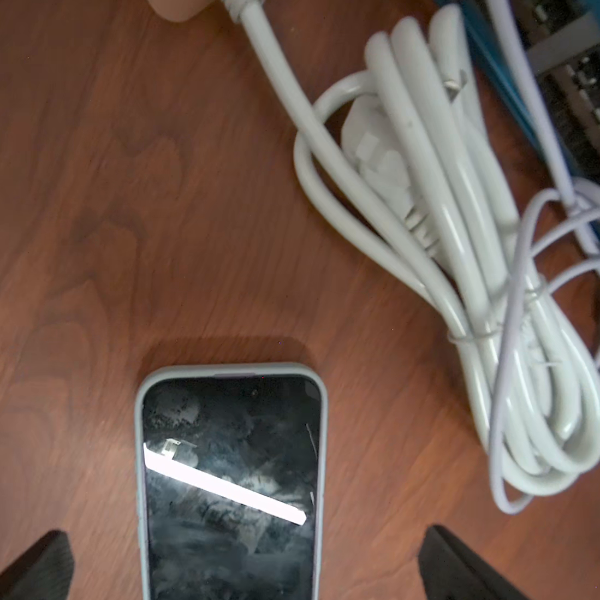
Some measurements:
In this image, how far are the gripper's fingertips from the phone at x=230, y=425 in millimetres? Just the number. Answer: 50
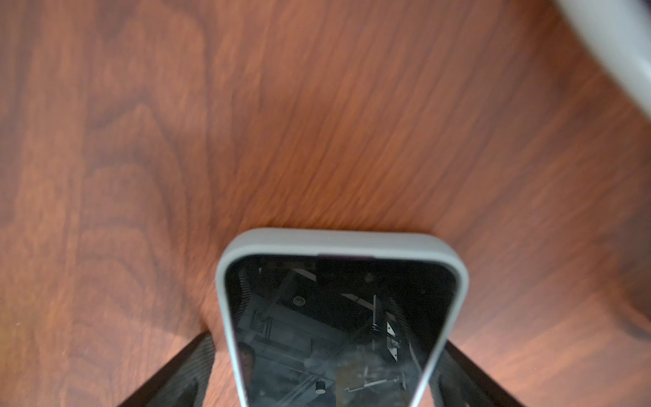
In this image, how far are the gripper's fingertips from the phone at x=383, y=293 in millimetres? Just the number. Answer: 41
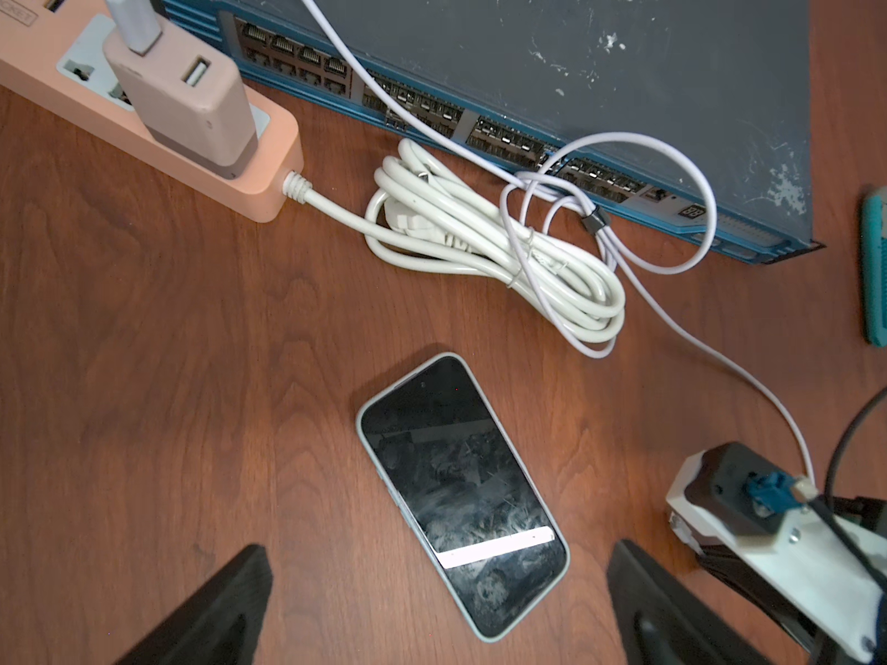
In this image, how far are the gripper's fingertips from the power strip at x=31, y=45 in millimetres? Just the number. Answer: 257
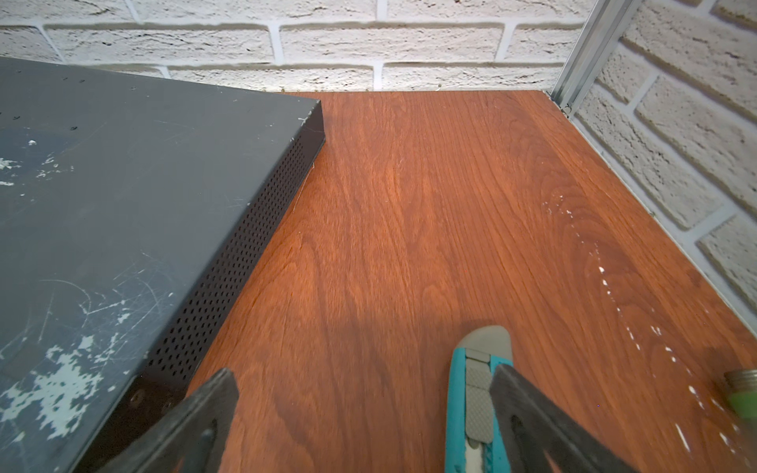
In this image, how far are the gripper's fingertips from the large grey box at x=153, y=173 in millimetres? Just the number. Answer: 215
